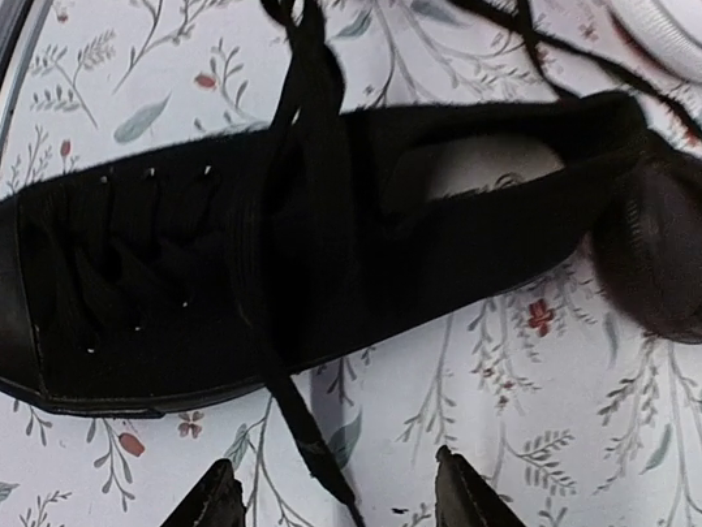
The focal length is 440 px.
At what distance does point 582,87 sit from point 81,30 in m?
0.263

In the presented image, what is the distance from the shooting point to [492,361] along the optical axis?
164 mm

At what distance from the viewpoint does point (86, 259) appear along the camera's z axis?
4.28 inches

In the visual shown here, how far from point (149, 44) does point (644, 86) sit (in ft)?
0.875

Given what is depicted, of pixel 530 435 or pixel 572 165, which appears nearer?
pixel 572 165

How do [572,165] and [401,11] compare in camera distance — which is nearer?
[572,165]

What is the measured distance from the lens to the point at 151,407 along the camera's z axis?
126 millimetres

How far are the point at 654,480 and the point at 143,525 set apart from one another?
8.79 inches

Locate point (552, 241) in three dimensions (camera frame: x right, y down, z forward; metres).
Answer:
(0.064, -0.007, 0.131)

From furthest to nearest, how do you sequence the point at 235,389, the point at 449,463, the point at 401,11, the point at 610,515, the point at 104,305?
the point at 401,11, the point at 610,515, the point at 235,389, the point at 104,305, the point at 449,463

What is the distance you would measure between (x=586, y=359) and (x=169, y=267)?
0.538 ft

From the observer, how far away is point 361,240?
4.31 inches

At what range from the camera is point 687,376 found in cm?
17.2

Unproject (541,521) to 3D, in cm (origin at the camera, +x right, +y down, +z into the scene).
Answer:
(8.0, 10.7, 15.2)

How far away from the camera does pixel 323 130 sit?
9.8 cm

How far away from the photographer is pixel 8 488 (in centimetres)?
13.0

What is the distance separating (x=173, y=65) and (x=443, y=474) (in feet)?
0.627

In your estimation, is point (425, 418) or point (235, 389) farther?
point (425, 418)

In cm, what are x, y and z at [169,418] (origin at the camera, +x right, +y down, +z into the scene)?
(-6.6, 5.7, 14.7)

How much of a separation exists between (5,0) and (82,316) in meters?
0.233

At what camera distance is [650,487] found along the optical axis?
6.25 inches

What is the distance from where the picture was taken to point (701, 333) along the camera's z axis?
14.6 centimetres

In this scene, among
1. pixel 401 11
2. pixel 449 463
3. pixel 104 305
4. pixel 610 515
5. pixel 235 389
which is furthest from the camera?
pixel 401 11
